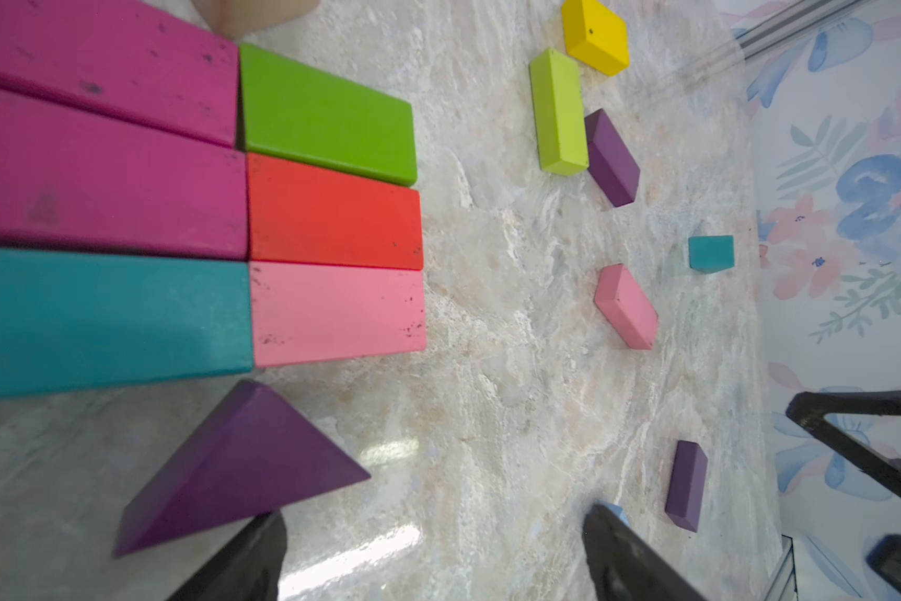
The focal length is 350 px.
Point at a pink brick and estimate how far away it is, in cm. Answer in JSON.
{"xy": [620, 299], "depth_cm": 22.8}
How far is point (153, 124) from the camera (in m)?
0.089
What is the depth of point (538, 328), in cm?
19.9
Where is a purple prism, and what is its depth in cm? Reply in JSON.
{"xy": [613, 168], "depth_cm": 23.6}
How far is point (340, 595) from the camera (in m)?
0.124
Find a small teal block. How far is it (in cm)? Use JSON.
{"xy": [53, 321], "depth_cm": 7.6}
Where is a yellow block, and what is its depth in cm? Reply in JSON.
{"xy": [592, 27], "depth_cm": 22.9}
